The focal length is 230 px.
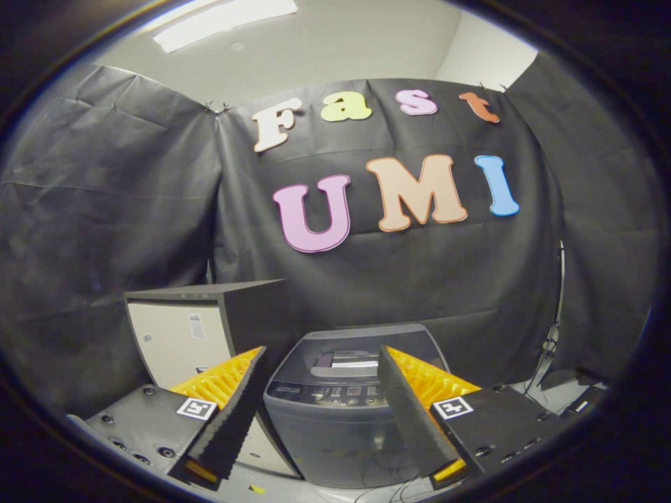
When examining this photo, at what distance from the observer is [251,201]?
2.881ft

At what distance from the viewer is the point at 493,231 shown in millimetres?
710

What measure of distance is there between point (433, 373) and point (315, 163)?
889 mm

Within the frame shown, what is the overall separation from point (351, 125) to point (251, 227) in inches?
25.47

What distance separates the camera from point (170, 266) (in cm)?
66.5

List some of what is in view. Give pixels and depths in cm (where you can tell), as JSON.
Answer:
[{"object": "taller box cabinet", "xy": [191, 335], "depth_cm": 35.8}, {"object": "washing machine", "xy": [342, 404]}]

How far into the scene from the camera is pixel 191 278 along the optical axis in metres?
0.75

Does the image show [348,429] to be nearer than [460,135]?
Yes

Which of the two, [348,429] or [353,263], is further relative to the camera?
[353,263]

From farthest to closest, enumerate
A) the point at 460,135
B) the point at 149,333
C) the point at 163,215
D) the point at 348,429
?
the point at 460,135
the point at 163,215
the point at 149,333
the point at 348,429

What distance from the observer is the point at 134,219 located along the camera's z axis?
54.8 cm

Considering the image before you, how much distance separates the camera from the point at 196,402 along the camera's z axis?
5.9 centimetres

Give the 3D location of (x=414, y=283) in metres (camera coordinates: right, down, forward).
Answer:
(0.272, 0.126, 0.751)

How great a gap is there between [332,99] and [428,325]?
1191 millimetres

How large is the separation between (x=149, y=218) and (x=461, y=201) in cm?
112.8

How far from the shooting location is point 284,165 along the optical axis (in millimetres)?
867

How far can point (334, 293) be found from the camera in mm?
795

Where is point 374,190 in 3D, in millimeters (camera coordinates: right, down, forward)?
(141, -254, 793)
